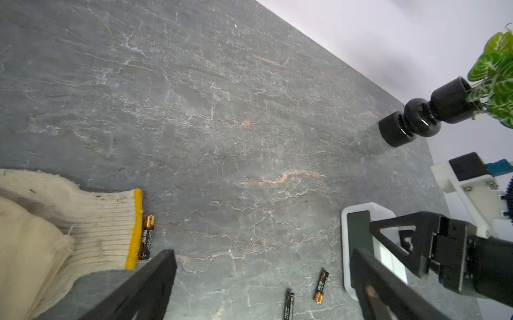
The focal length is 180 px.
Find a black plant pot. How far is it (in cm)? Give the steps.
Location: (447, 108)
Edges: (420, 98), (436, 132)
Span in the image = sqrt((436 - 420)**2 + (132 - 98)**2) = 38 px
True span ~ 9.2 cm
Distance = focal length * true span / span in the image = 180 * 9.2 / 38 = 43.6 cm
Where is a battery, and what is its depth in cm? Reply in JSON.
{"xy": [148, 223], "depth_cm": 20.5}
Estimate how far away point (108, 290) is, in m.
0.180
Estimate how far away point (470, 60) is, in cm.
56.6
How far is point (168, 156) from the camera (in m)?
0.247
